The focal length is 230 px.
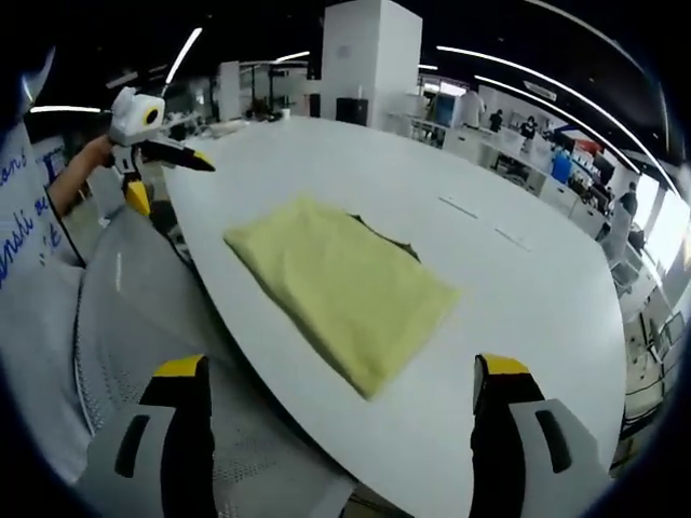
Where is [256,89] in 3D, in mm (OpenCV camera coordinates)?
(-2338, -4685, 4636)

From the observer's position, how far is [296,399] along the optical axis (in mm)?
201

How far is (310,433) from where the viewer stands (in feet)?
0.57

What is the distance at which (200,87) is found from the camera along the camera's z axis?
3.79m

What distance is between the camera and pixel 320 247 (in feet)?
1.24

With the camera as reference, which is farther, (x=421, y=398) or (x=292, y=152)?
(x=292, y=152)

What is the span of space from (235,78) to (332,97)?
4.02 meters

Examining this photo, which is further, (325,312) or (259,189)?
(259,189)

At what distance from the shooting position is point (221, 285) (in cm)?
30.6

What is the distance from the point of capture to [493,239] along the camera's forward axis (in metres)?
0.44

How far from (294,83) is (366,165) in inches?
241.00

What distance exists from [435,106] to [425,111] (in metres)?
0.23

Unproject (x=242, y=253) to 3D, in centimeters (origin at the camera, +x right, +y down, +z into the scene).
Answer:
(-16.7, -1.2, 35.8)

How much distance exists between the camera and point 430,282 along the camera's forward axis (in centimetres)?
32.8

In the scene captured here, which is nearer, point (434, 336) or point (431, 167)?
point (434, 336)

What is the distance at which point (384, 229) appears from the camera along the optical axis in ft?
1.42

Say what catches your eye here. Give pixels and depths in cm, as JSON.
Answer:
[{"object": "table", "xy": [519, 270], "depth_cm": 36.8}, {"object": "garment", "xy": [343, 289], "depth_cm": 31.6}]

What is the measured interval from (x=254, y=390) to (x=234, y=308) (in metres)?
0.12
